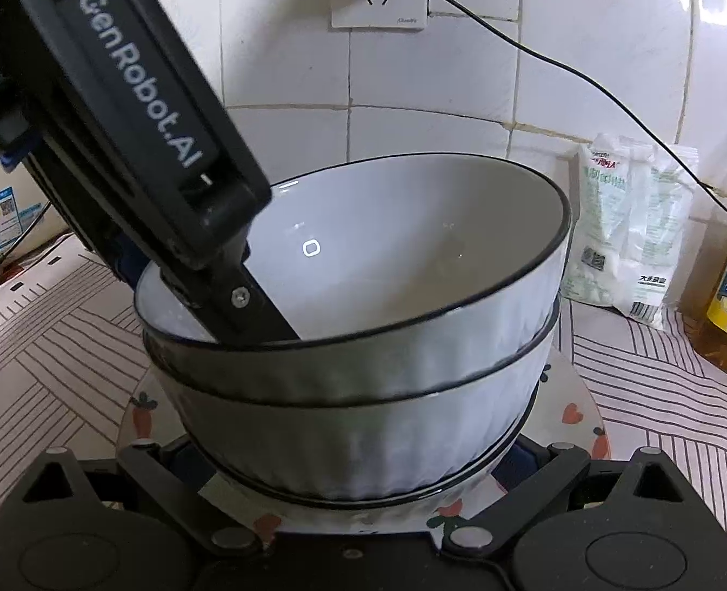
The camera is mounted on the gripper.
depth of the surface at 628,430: 8.5 inches
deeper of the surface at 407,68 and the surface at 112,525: the surface at 407,68
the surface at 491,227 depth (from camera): 5.1 inches
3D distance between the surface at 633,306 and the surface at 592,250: 2.8 inches
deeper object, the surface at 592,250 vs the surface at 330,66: the surface at 330,66
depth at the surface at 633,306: 12.4 inches
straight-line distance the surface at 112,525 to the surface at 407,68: 15.6 inches
